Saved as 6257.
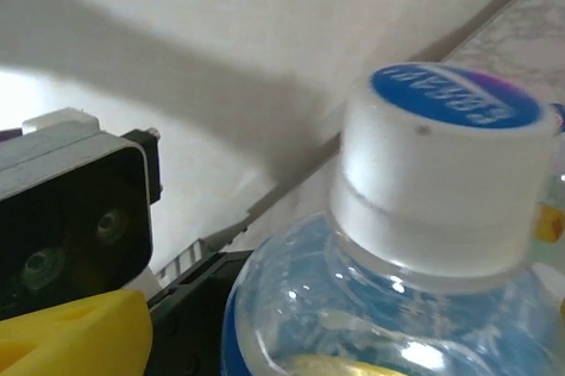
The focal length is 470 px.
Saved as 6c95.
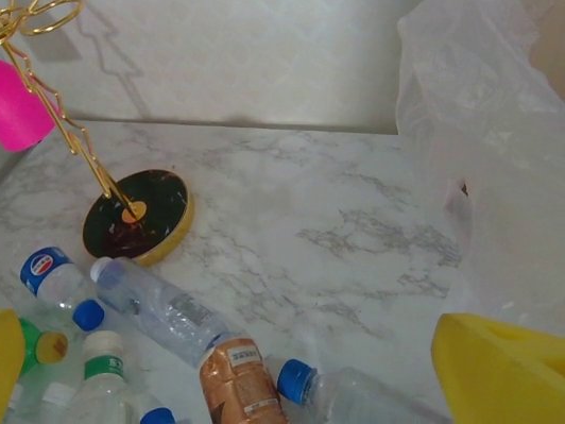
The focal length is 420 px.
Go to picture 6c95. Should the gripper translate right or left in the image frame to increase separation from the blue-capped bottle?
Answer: right
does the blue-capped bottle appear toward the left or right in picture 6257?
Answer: right
